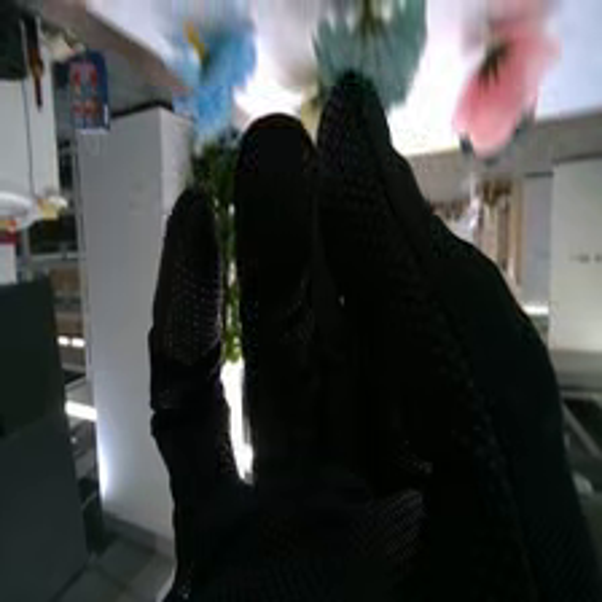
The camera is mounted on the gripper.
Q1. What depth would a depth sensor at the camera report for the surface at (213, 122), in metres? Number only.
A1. 0.166

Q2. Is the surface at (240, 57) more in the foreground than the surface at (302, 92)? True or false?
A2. true

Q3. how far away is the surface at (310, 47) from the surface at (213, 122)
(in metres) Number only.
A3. 0.062

